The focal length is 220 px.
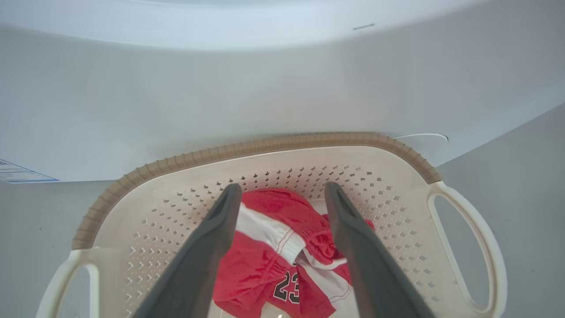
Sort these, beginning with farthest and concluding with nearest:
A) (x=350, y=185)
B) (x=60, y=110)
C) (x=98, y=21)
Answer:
(x=350, y=185), (x=60, y=110), (x=98, y=21)

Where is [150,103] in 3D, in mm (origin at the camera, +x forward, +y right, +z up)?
(132, -83, 32)

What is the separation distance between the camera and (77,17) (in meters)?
0.089

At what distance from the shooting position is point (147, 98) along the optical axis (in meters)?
0.127

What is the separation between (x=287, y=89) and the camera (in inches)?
5.04

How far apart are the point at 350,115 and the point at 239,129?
8.7cm

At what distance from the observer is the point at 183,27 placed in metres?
0.098

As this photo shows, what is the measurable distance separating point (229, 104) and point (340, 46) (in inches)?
2.92

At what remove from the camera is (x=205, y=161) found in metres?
0.180

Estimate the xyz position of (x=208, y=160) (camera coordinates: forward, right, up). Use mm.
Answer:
(181, -63, -4)

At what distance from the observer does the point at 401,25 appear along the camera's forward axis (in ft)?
0.314

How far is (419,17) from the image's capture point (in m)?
0.092

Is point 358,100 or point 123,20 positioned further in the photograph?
point 358,100

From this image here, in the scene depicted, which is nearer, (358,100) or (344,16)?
(344,16)

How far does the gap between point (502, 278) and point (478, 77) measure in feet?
0.391

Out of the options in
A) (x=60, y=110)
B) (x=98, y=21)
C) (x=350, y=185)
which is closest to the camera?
(x=98, y=21)

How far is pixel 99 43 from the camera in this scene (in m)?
0.099

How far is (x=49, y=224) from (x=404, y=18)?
428 mm

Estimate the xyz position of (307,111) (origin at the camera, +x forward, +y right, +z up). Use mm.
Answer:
(153, 18, 31)

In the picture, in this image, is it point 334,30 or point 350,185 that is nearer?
point 334,30

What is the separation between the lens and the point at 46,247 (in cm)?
25.4

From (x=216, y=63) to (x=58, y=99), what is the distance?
100 mm

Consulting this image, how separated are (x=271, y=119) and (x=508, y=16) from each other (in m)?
0.135
